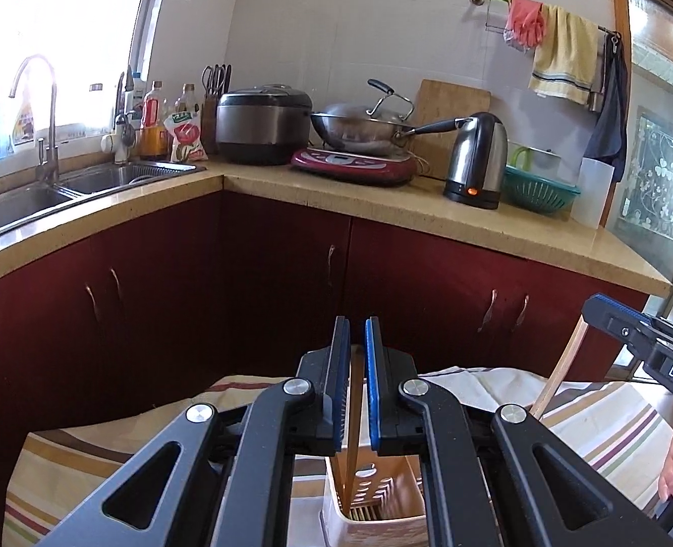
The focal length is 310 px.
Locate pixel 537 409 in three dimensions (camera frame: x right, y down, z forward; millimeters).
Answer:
(168, 121, 206)

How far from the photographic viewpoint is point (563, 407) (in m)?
0.379

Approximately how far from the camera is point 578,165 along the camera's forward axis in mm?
830

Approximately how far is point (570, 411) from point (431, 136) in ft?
3.030

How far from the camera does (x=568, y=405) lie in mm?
375

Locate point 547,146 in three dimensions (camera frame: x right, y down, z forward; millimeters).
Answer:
(752, -447, 858)

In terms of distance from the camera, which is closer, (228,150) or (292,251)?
(292,251)

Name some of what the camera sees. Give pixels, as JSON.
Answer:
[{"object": "perforated plastic utensil holder", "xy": [359, 527]}, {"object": "slim brown chopstick", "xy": [354, 421]}]

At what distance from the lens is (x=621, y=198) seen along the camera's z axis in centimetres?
88.1

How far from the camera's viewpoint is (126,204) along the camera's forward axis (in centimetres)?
47.6

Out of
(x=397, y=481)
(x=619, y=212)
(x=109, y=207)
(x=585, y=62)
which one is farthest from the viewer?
(x=619, y=212)

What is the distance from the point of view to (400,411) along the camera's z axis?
0.073 metres

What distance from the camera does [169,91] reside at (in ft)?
2.776

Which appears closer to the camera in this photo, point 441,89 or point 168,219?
point 168,219

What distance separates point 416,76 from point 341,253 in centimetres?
77.3

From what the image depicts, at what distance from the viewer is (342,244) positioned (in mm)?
681

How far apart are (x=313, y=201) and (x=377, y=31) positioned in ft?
2.749

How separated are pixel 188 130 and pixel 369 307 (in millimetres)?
781
